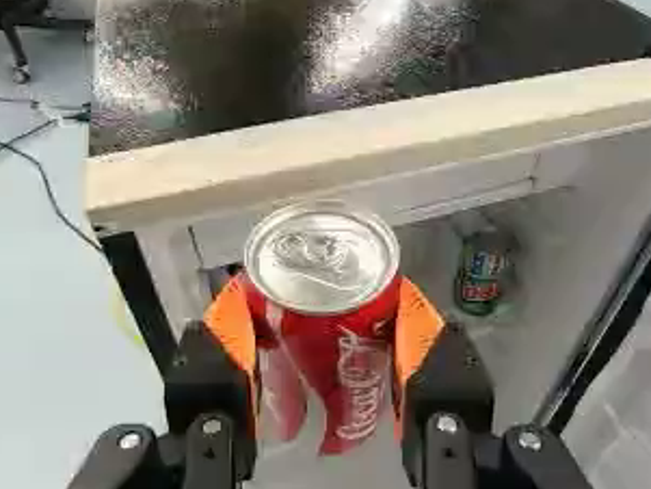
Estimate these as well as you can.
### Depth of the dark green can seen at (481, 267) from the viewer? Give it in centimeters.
63.3 centimeters.

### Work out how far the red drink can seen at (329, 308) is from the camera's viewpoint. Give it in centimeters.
16.8 centimeters.

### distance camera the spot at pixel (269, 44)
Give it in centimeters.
41.2 centimeters.

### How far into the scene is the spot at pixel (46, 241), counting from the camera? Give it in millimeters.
1346 millimeters.

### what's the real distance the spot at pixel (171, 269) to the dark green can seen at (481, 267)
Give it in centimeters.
41.3 centimeters.

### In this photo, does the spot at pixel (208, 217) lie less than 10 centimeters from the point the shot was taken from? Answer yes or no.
No.

